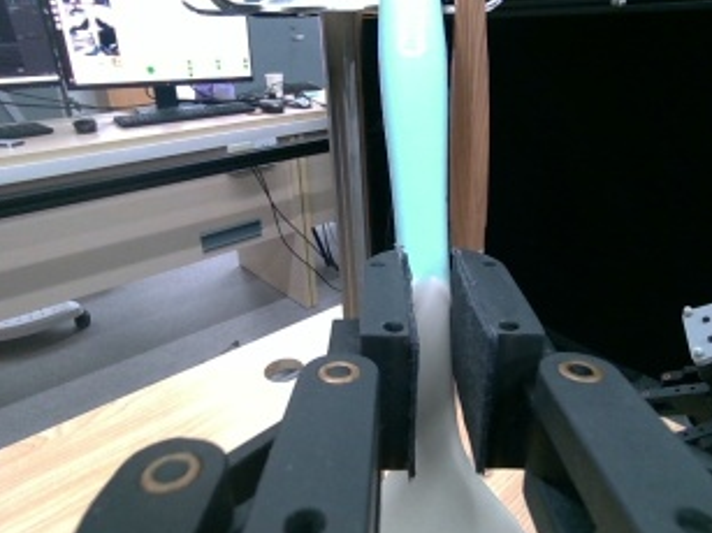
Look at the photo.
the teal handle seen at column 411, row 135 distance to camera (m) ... 0.104
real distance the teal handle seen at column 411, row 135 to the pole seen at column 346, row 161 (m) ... 0.134
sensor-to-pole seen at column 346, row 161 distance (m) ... 0.235
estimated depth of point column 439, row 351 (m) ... 0.095
